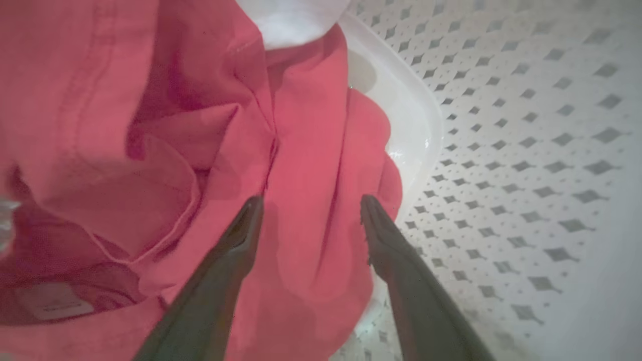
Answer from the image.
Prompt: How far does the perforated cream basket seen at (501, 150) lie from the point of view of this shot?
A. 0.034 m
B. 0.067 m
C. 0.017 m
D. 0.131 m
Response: D

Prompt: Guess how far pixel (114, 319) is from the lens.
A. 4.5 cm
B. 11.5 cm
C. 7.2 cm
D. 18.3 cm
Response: B

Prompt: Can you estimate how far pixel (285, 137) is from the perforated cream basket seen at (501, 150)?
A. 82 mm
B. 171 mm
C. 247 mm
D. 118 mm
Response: D

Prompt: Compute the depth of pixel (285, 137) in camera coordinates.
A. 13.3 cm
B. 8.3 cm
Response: A

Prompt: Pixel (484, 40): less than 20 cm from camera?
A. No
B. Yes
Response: B

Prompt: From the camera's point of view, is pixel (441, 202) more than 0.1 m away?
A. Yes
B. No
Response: A

